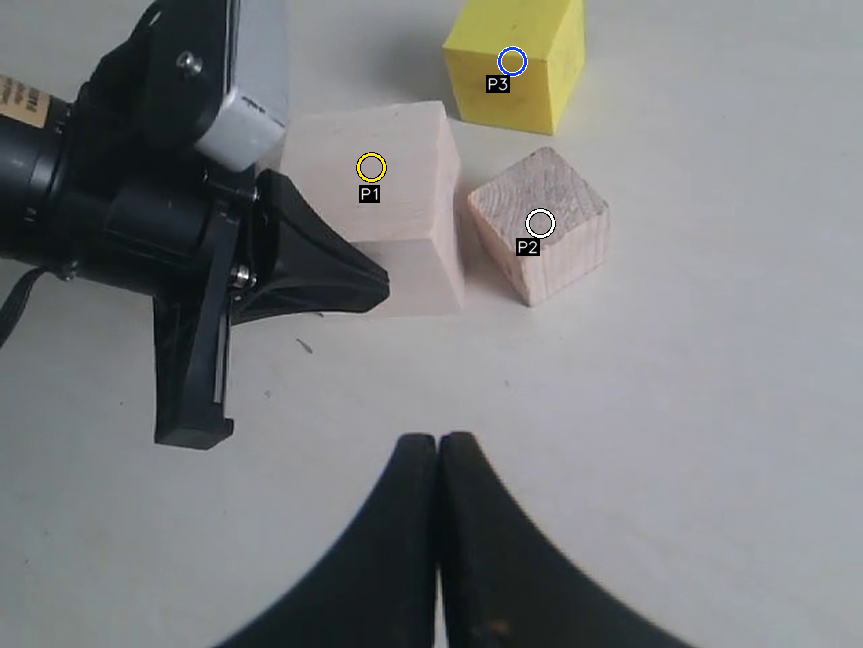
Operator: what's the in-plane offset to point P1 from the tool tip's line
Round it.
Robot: Correction is 3cm left and 2cm up.
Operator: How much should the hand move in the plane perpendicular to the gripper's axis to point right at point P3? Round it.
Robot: Adjust 5cm right and 7cm up.
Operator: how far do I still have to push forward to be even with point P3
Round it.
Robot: 27cm ahead.
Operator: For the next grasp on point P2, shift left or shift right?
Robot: That's right.
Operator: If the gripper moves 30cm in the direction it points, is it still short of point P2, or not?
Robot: no
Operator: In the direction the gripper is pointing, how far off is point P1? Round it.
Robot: Approx. 21cm.
